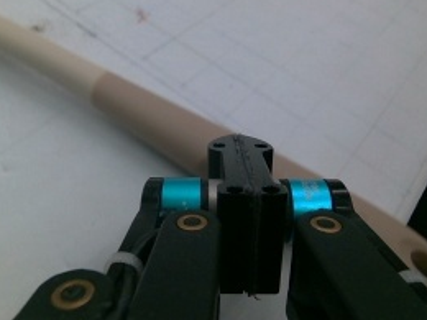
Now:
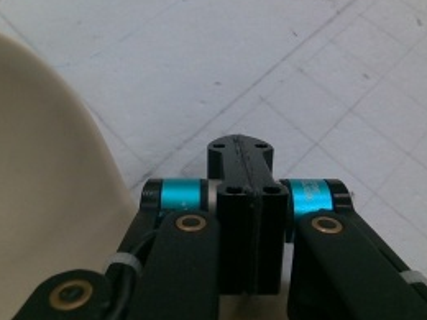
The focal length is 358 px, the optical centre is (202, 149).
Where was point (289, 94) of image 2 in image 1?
out of view
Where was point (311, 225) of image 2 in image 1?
on the gripper
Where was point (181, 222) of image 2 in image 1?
on the gripper
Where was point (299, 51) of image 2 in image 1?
out of view
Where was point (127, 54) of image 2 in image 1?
out of view
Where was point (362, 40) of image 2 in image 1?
out of view
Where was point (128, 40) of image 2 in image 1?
out of view
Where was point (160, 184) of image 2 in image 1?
on the gripper
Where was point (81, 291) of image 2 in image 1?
on the gripper
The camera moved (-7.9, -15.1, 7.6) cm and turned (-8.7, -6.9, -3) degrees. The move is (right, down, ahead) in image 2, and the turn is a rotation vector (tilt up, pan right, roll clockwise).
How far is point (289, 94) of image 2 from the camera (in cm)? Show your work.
Match in image 1: out of view, so can't triangulate
Estimated depth ≈ 12.8 cm
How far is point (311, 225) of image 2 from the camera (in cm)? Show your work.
Match in image 1: it moves with the camera, so can't triangulate
Estimated depth ≈ 6.8 cm
